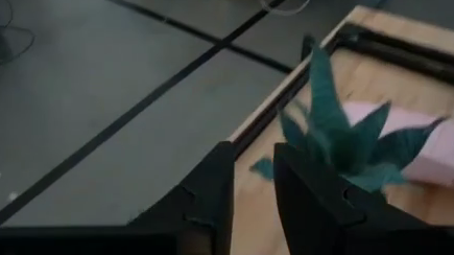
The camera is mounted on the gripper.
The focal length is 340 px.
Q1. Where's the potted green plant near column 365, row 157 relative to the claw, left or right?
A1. right

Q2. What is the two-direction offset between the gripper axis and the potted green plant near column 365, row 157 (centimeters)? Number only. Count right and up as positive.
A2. (14.2, -12.3)

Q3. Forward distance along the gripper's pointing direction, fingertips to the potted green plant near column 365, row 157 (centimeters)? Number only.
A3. 22.4

